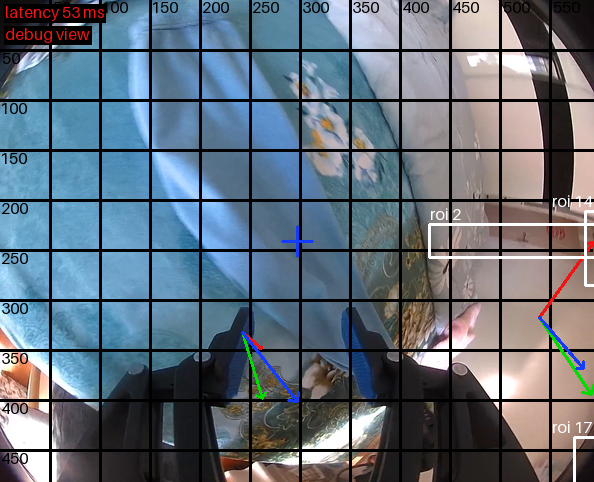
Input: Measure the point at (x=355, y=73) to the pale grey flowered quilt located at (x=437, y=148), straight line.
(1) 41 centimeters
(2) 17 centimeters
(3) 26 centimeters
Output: 3
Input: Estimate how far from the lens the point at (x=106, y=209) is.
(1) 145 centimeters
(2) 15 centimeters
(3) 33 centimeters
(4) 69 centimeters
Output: 2
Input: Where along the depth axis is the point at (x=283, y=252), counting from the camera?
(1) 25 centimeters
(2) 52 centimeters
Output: 1
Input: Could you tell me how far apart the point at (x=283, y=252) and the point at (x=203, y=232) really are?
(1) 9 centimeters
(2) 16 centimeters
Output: 1
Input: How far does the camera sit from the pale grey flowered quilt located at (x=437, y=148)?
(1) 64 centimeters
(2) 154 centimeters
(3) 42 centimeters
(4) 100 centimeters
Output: 3
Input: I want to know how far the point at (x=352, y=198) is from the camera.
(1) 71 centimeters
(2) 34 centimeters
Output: 2
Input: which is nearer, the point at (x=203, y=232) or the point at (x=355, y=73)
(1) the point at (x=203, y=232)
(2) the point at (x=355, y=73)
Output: 1
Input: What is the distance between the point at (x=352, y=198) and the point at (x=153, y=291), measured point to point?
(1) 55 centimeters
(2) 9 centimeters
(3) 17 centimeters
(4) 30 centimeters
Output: 4
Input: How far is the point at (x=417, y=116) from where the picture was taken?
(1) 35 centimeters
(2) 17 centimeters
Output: 1
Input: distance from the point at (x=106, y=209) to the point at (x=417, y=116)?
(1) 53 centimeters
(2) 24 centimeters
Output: 1
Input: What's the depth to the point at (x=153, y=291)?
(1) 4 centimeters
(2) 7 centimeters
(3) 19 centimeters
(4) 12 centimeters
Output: 3
